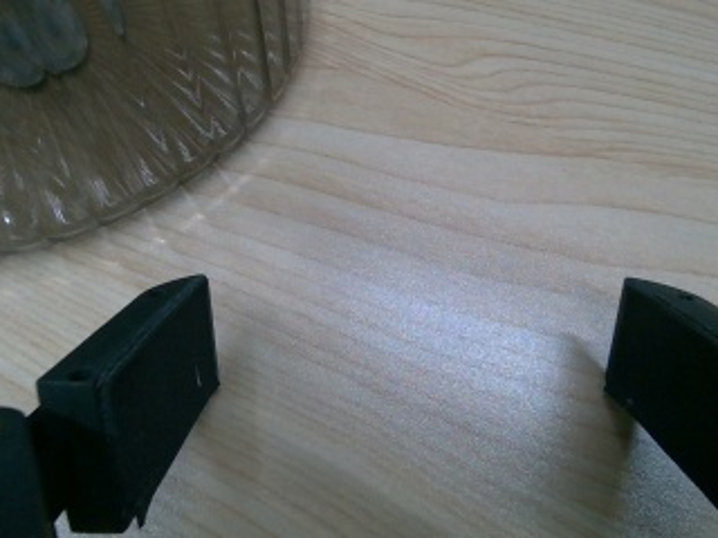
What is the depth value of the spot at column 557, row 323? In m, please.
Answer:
0.107 meters
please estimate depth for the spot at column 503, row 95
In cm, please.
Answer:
14.0 centimeters
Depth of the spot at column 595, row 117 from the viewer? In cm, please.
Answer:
13.6 centimeters
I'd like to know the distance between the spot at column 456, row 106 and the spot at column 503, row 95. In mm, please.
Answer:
15 millimeters
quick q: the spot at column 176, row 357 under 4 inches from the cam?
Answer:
yes
